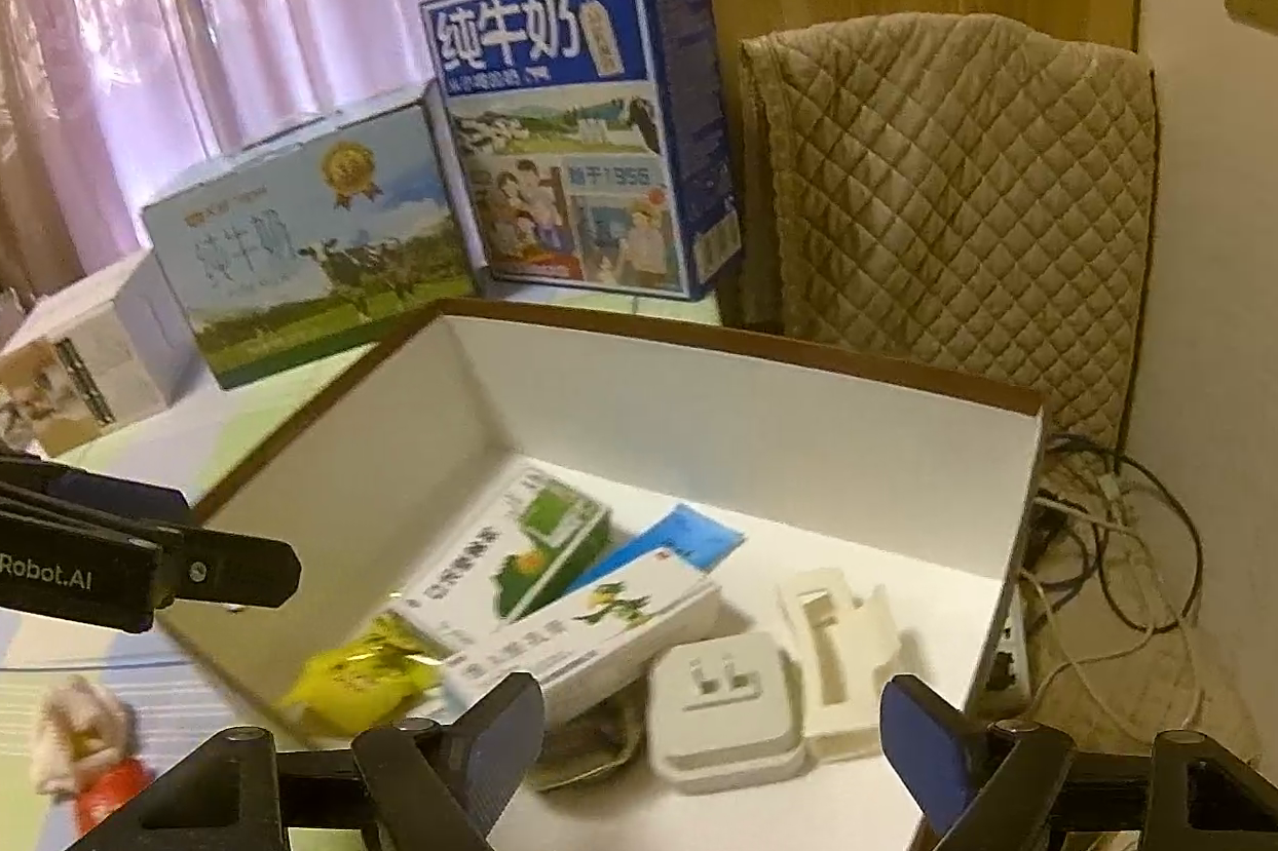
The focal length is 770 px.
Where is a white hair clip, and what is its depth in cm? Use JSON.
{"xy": [841, 657], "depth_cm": 31.3}
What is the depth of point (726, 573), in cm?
39.7
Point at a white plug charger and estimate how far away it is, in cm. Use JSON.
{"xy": [724, 707], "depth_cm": 30.4}
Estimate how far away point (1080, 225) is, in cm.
67.0
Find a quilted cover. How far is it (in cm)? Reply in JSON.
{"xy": [961, 204], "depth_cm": 65.8}
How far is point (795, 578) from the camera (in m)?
0.352
